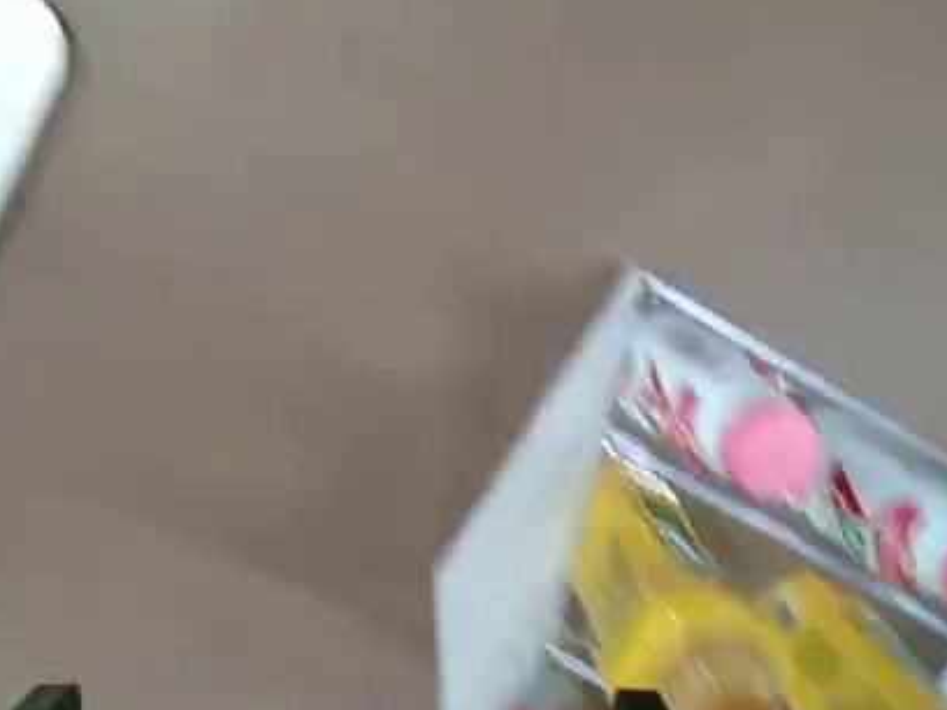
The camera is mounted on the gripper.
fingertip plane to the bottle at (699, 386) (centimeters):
28.2
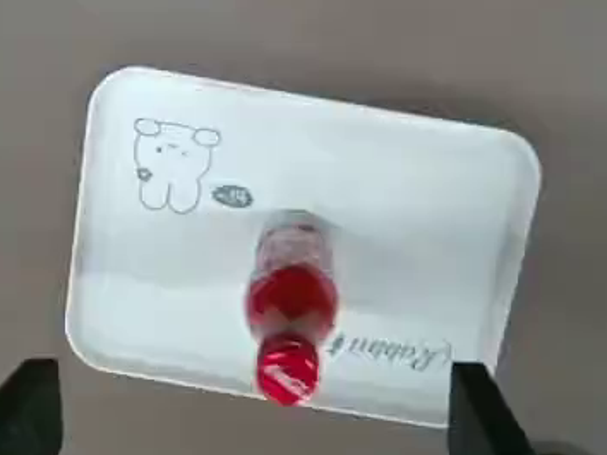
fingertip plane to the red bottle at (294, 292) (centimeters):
17.7
